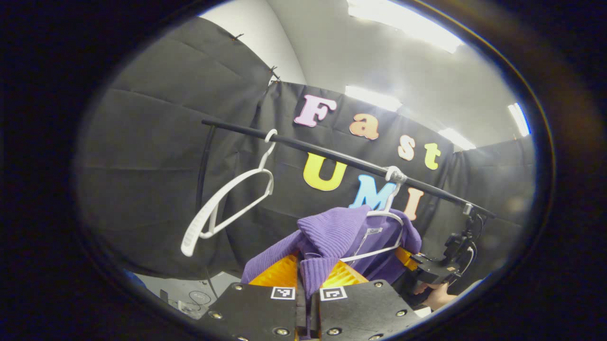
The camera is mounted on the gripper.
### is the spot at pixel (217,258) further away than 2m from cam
no

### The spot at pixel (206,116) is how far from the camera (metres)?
Somewhere near 0.831m.

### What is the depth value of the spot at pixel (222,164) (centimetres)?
The spot at pixel (222,164) sits about 106.1cm away.

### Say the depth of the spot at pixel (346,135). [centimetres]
Somewhere near 122.8cm.

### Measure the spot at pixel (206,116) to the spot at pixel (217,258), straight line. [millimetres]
Straight line: 1364mm.

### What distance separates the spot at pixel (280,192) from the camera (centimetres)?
It's 118.4cm away.

